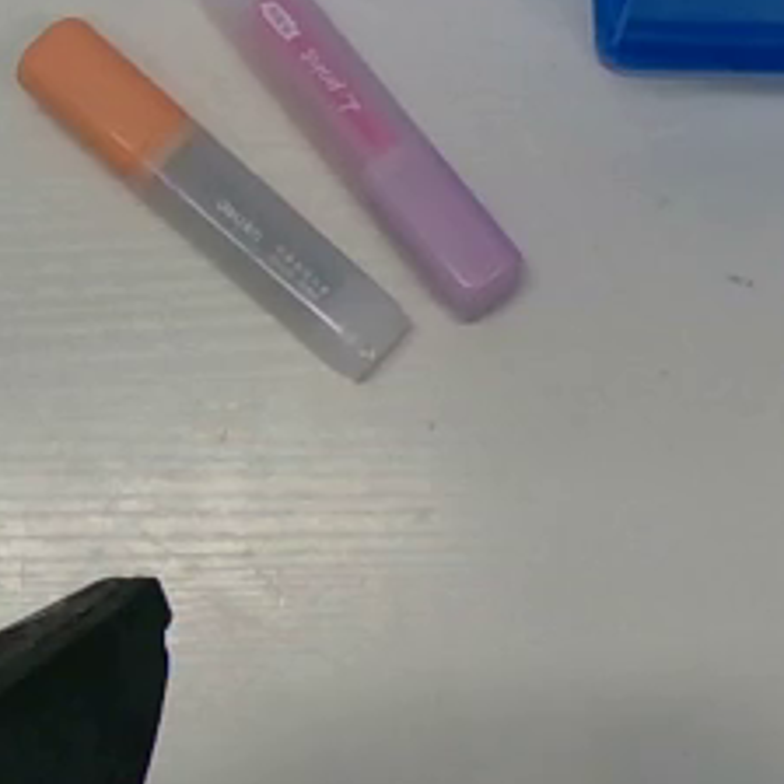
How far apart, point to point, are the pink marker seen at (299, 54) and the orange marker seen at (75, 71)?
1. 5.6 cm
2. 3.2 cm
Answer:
1
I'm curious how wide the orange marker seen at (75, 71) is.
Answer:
2.2 cm.
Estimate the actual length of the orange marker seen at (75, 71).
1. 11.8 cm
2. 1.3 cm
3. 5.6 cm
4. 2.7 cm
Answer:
1
